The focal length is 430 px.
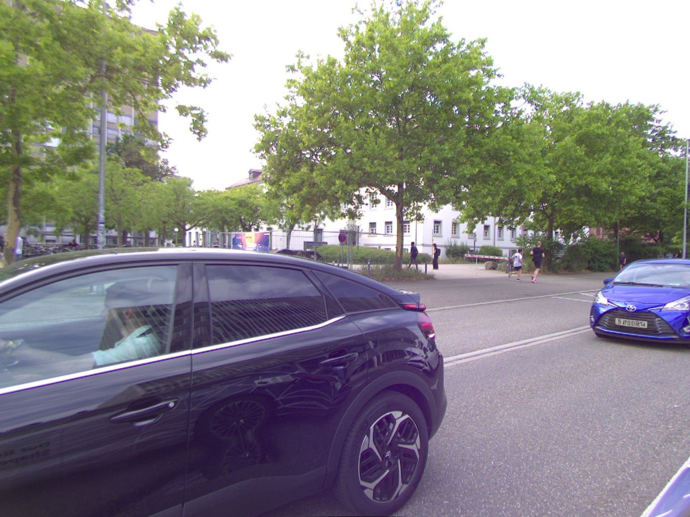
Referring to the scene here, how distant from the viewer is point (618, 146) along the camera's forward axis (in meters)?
24.0

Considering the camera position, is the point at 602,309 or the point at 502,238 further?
the point at 502,238

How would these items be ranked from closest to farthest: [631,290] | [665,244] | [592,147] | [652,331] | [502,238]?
[652,331] < [631,290] < [592,147] < [665,244] < [502,238]

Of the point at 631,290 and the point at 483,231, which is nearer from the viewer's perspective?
the point at 631,290

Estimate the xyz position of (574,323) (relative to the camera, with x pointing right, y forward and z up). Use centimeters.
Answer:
(509, 938, -138)

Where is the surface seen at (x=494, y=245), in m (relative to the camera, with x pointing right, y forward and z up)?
(15.96, 45.12, 1.32)

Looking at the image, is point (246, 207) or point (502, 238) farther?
point (502, 238)

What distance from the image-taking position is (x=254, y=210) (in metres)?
34.2

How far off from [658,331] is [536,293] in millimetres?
8029

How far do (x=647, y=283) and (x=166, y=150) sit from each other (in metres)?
11.7

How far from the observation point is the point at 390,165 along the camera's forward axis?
14411 millimetres

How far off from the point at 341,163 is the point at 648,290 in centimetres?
962

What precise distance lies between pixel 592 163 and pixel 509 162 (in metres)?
11.5

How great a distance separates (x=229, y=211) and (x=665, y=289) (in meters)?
29.2

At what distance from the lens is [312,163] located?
54.5 feet

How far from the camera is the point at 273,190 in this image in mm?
19858

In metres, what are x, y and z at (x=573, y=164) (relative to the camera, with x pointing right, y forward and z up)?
(12.57, 23.13, 5.00)

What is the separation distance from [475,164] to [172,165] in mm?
73465

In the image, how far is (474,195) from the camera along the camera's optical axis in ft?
49.7

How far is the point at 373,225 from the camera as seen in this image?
155ft

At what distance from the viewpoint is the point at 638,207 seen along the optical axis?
31.0 m

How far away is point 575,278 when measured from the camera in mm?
21956

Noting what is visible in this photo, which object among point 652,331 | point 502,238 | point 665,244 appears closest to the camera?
point 652,331
